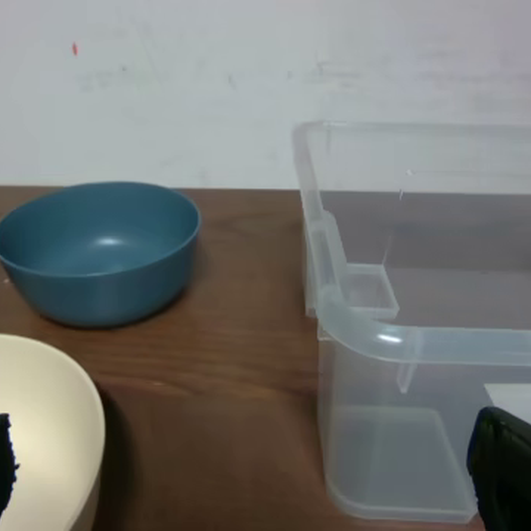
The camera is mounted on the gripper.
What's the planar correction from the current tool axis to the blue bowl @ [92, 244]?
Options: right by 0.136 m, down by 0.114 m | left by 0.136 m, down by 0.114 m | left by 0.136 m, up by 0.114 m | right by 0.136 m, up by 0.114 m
left by 0.136 m, down by 0.114 m
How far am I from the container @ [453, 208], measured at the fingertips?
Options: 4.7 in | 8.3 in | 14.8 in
14.8 in
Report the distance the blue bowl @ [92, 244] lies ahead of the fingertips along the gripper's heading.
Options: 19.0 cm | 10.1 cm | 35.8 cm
35.8 cm
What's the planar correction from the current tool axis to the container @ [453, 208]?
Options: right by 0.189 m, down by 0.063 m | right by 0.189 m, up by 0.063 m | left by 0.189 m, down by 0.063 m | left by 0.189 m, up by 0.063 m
right by 0.189 m, down by 0.063 m
